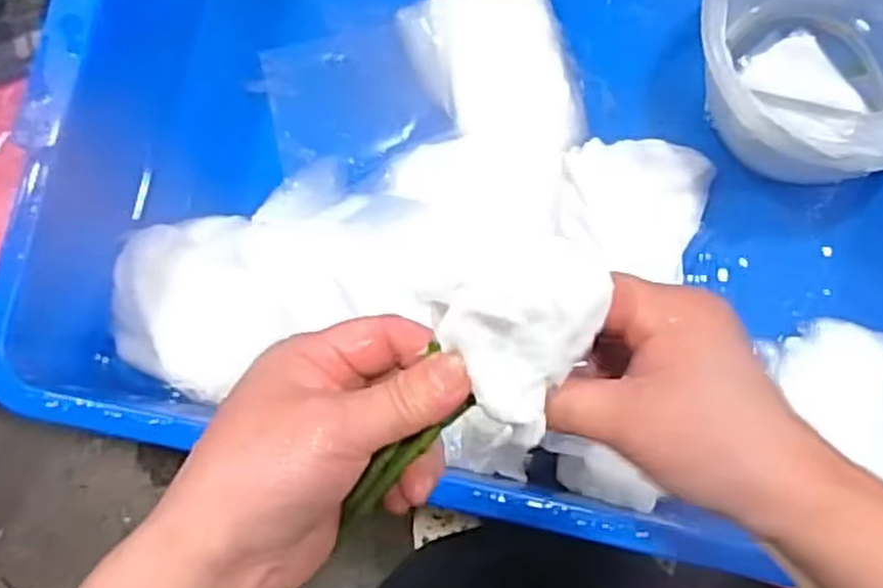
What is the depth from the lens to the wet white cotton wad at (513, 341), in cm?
28.2
